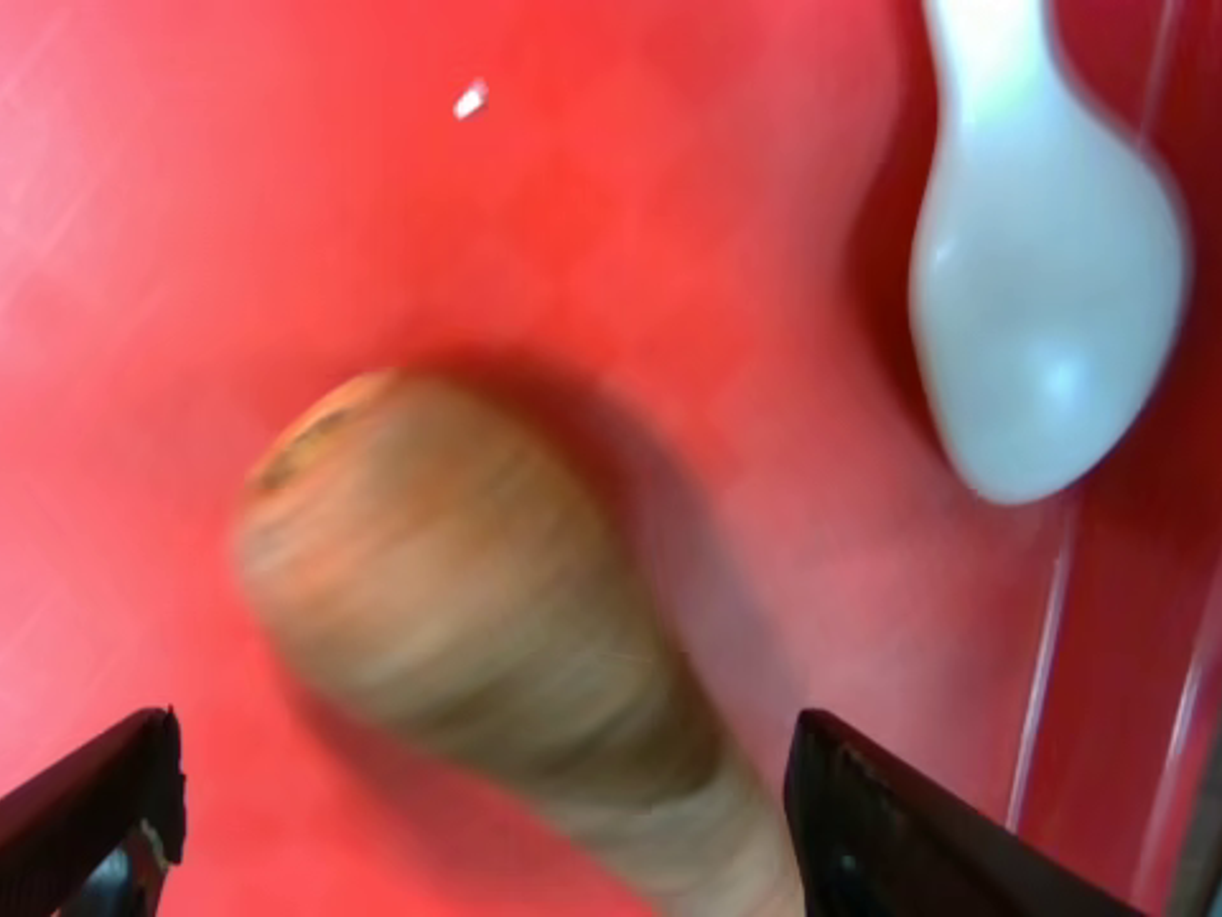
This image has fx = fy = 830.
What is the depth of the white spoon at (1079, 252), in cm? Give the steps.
Real size ≈ 3.6 cm
Endpoints: (912, 252), (1187, 252)
Apparent size = 1187 - 912 = 275 px
Distance from the camera = focal length * real size / apparent size = 830 * 3.6 / 275 = 10.9 cm
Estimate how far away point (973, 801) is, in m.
0.14
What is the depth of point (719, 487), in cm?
11.6
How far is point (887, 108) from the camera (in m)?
0.10
